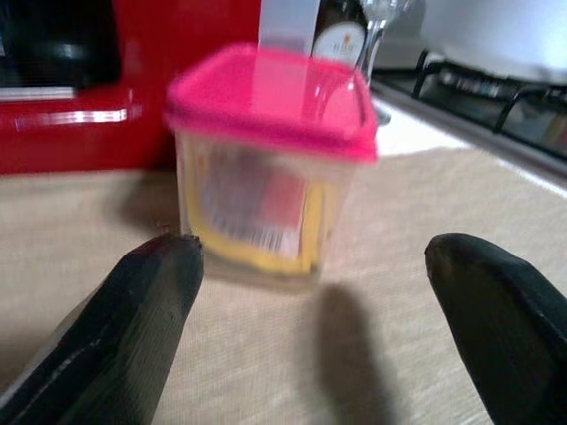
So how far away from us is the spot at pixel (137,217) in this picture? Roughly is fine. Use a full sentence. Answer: The camera is separated from the spot at pixel (137,217) by 158 mm.
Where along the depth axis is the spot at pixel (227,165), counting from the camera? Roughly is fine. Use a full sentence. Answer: The distance between the camera and the spot at pixel (227,165) comes out to 108 mm.
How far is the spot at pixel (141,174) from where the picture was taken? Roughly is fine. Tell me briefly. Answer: The depth of the spot at pixel (141,174) is 183 mm.
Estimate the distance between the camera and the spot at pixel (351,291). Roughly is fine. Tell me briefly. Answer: The depth of the spot at pixel (351,291) is 141 mm.
